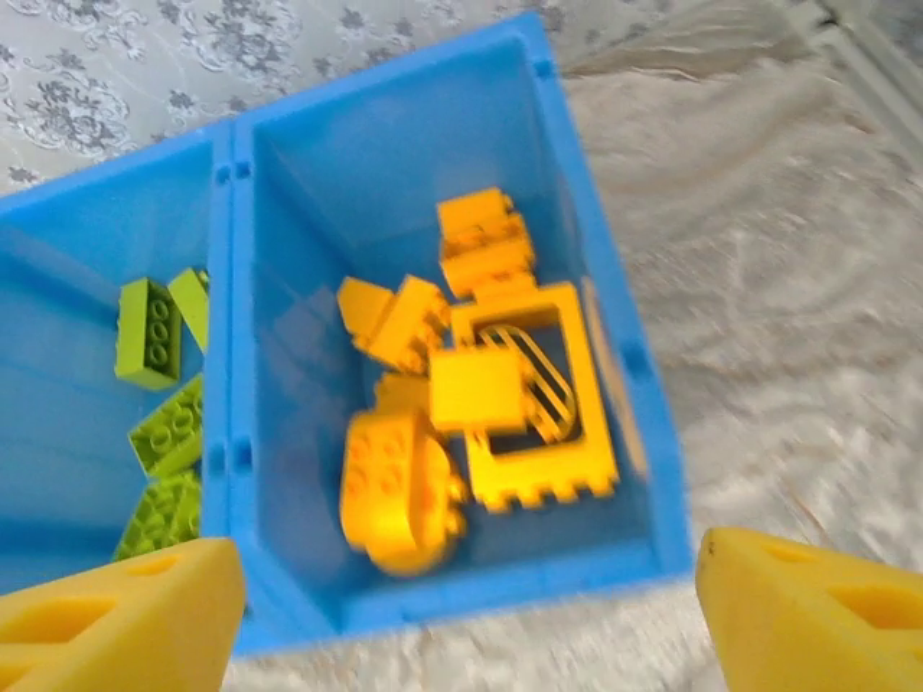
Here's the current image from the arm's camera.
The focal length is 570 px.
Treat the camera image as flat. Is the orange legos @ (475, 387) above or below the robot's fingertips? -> Above.
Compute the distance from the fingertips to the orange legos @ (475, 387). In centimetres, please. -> 14.6 centimetres.
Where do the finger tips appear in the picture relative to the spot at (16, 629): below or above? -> Above.
